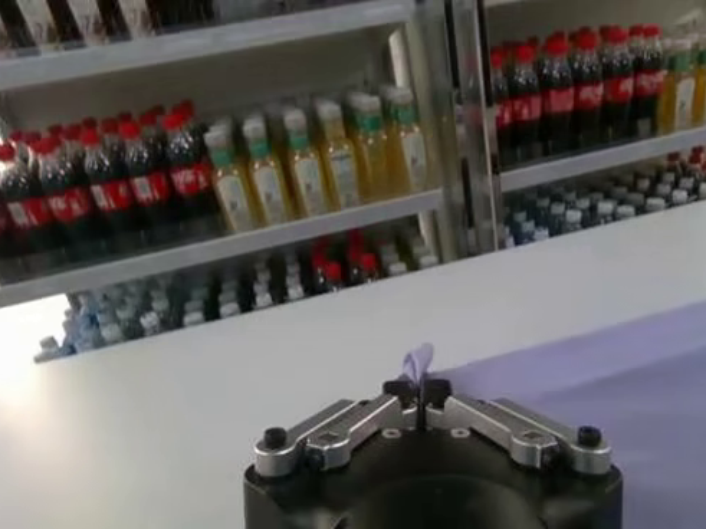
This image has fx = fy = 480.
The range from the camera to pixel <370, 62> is 120.7 centimetres.
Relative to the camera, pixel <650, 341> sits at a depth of 28.1 centimetres.
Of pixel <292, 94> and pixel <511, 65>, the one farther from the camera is pixel <292, 94>.
